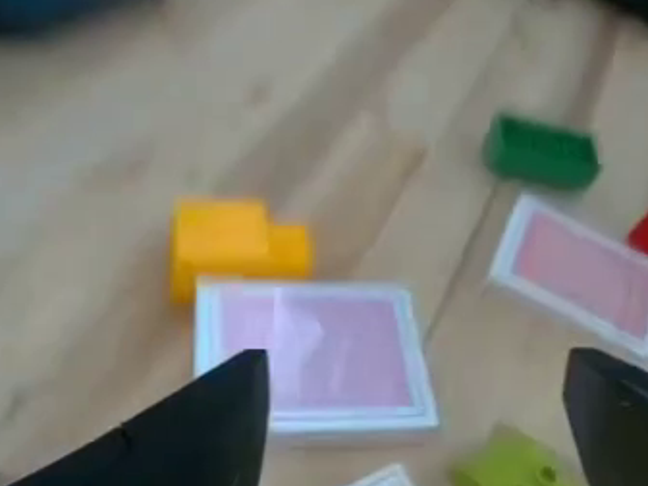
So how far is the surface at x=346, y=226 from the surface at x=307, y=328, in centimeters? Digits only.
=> 8.0
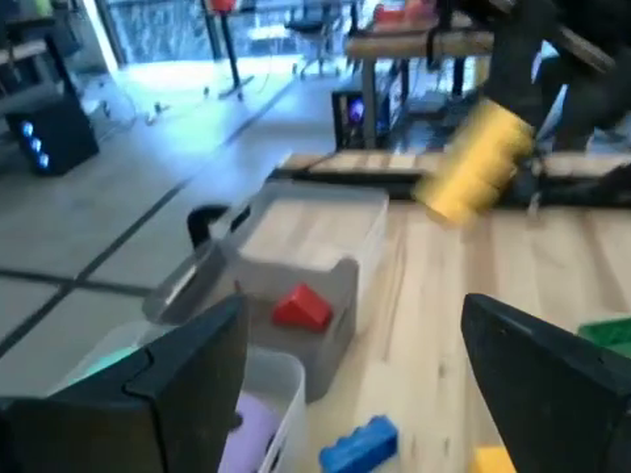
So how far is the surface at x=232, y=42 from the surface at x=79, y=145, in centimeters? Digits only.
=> 197.1
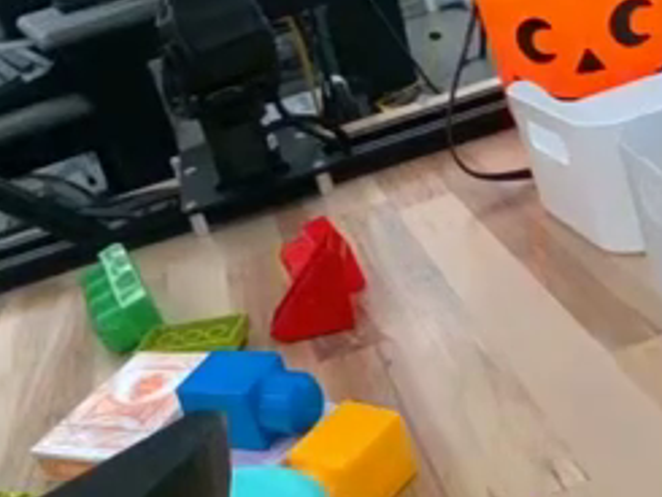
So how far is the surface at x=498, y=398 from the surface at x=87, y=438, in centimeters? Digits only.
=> 20.0
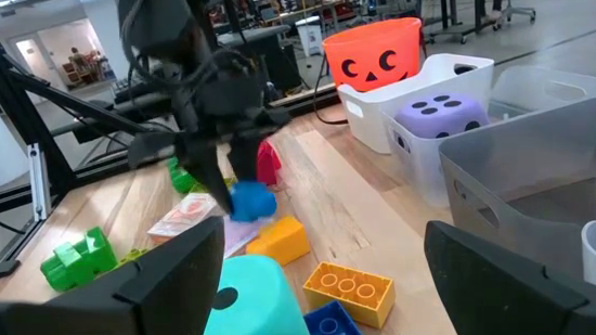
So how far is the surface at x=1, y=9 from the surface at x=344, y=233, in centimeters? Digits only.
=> 561.0
